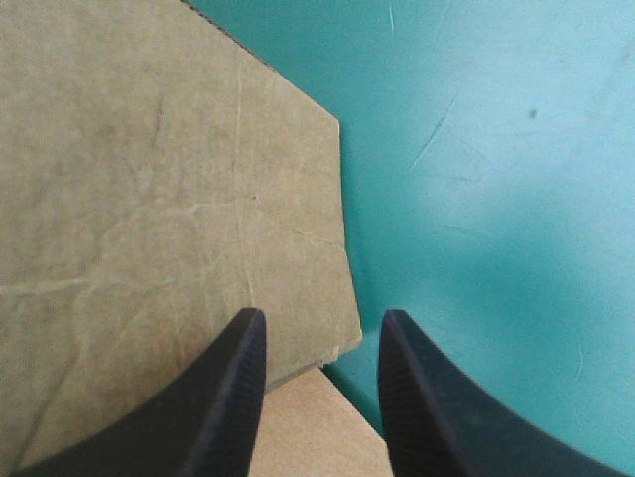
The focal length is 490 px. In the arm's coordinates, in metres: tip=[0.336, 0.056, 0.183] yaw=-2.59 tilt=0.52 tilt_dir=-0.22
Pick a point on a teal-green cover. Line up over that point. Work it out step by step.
Teal-green cover: at (495, 149)
Spot straight below the gripper: (410, 284)
Gap right in the image ≈ 0.035 m
Gap up in the image ≈ 0.061 m
Image right, in the arm's axes = (cos(yaw), sin(yaw)) = (cos(-2.59), sin(-2.59)) = (-0.852, -0.524)
Image up, in the arm's axes = (-sin(yaw), cos(yaw)) = (0.524, -0.852)
Move = gap right × image right + gap up × image up = 0.035 × (-0.852, -0.524) + 0.061 × (0.524, -0.852) = (0.002, -0.070) m
New position = tip + move = (0.336, 0.056) + (0.002, -0.070) = (0.338, -0.014) m
Length of the move = √(0.002² + (-0.070)²) = 0.070 m
Lined up to begin with (within 0.02 m)? 0.070 ≥ 0.02, so no
